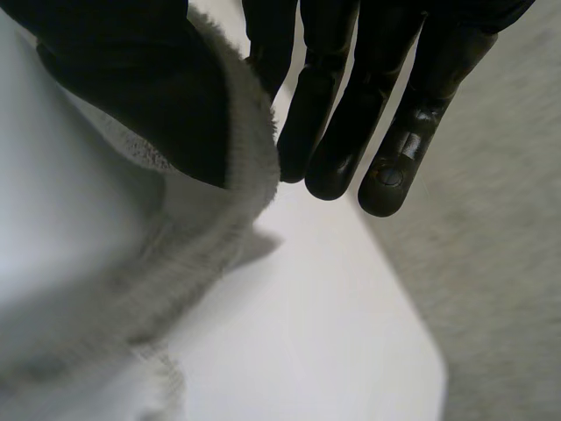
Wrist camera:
Work out how far the point at (377,260) is from the camera's viewpoint.
Answer: 636 millimeters
Work out how far the point at (411,234) is from the camera's viewpoint.
Answer: 678 millimeters
Work out how far the point at (494,242) is from the camera's viewpoint.
Answer: 606 millimeters
Work out how far the point at (500,183) is from the camera's viewpoint.
Answer: 587 millimeters
